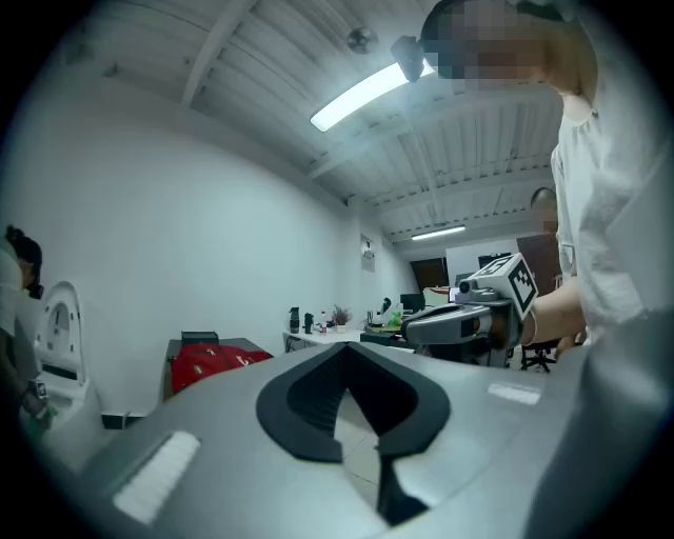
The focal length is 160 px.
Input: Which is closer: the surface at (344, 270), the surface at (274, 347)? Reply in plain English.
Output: It looks like the surface at (274, 347) is nearer.
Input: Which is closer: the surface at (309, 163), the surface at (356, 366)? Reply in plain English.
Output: It looks like the surface at (356, 366) is nearer.
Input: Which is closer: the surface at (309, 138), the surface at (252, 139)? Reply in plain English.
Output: It looks like the surface at (252, 139) is nearer.
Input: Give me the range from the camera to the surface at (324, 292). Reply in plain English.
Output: The camera is 2.05 meters from the surface at (324, 292).
